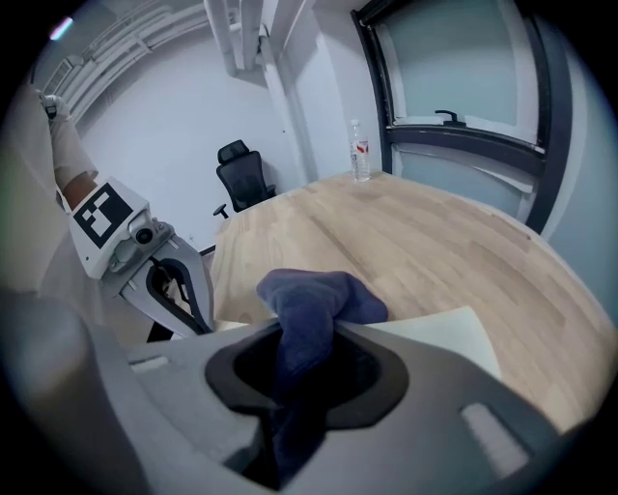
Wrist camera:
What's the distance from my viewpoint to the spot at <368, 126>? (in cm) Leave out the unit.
73.7
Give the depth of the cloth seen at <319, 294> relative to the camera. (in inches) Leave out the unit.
3.9
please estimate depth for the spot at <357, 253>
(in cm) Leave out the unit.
25.1
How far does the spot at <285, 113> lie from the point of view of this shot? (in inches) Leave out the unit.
42.2
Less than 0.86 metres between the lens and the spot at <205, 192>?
No
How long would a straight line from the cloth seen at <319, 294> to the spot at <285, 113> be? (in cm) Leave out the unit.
161.9
